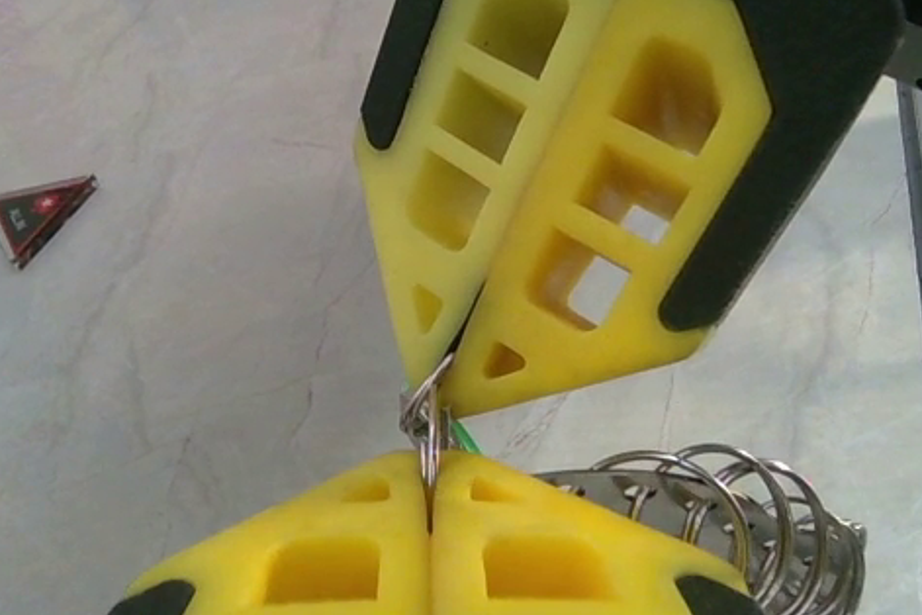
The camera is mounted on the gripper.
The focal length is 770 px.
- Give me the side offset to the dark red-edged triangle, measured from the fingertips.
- It comes to 225 millimetres to the left.
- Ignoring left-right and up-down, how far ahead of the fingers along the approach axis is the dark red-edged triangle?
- 321 millimetres.
